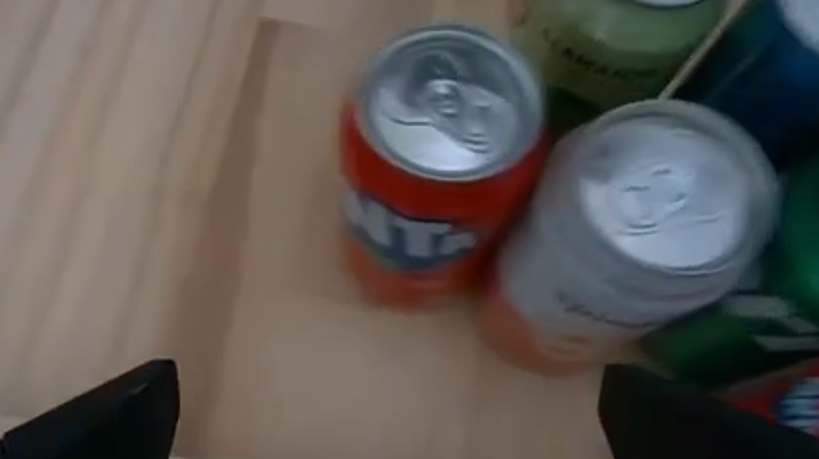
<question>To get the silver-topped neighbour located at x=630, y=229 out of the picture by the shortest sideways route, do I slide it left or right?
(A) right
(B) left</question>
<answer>A</answer>
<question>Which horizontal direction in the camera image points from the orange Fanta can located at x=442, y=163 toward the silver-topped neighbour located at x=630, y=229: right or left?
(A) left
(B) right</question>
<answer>B</answer>
